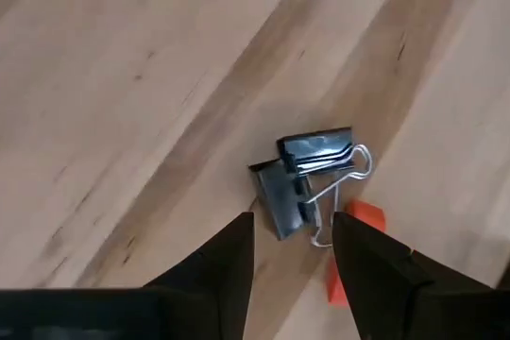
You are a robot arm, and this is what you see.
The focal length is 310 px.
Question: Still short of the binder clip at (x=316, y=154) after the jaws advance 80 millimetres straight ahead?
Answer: No

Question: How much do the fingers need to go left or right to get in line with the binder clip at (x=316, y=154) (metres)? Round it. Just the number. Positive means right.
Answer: +0.01

